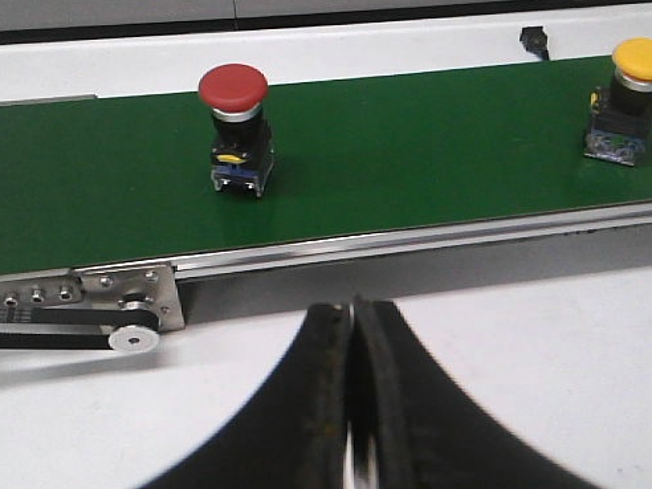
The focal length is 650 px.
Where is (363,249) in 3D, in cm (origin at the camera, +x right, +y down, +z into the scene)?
(2.3, 0.3, 38.9)

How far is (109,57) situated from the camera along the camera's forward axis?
599 mm

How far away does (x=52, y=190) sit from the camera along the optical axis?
1.326ft

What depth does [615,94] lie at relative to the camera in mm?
383

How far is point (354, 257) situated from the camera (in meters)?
0.394

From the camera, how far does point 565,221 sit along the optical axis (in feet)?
1.305

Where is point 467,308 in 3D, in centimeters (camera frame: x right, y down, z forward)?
(9.3, 4.2, 42.8)

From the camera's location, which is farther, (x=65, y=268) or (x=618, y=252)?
(x=618, y=252)

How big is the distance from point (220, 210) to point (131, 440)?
13.7 centimetres

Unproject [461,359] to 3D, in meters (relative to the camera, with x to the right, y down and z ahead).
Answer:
(0.084, 0.071, 0.405)

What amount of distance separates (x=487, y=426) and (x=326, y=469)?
0.020 m

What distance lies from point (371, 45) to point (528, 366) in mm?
350

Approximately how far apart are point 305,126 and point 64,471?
24.8cm

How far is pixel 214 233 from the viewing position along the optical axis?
1.250 ft

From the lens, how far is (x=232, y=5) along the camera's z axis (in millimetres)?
615

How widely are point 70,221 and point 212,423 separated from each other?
14.3 cm

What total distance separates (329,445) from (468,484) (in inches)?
0.66

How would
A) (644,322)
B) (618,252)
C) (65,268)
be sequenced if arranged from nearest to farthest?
(65,268) < (644,322) < (618,252)

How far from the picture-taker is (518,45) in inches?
24.24

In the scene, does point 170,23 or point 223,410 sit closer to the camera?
point 223,410

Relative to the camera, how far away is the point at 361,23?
64.3cm

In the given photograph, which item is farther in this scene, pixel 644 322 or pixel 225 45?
pixel 225 45

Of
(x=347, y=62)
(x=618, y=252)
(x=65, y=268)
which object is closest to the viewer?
(x=65, y=268)
